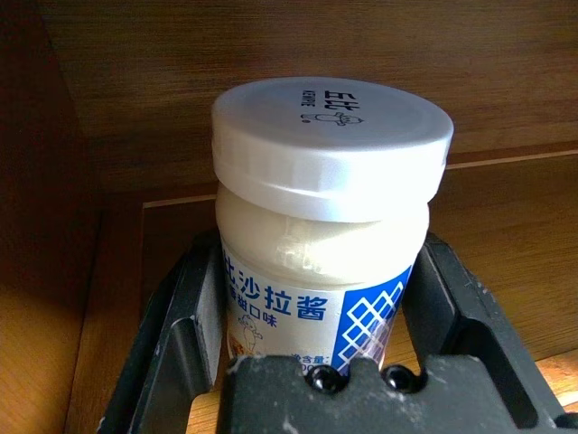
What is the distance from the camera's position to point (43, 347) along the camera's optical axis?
11.0 centimetres

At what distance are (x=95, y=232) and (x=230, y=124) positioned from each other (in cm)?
16.1

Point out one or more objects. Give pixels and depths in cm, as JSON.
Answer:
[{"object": "white bottle", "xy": [329, 225], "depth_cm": 6.5}]

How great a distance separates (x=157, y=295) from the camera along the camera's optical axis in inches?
2.94

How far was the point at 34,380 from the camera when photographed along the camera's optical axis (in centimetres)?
10.2

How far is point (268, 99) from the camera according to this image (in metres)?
0.079

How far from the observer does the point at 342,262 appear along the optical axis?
67 millimetres

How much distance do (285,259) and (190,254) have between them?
0.028m

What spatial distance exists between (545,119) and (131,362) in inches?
14.94

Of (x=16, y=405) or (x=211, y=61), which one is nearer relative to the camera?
(x=16, y=405)

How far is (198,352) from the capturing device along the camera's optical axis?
0.237 ft

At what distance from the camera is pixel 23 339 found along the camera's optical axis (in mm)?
99

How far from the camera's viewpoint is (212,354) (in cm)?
7.9

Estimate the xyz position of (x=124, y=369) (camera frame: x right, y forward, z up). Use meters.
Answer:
(-0.030, 0.063, -0.027)

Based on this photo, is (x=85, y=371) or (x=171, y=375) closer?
(x=171, y=375)

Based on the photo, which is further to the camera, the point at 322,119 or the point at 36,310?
the point at 36,310

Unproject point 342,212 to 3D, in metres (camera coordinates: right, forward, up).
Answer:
(0.009, 0.061, 0.001)

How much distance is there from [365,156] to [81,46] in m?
0.189
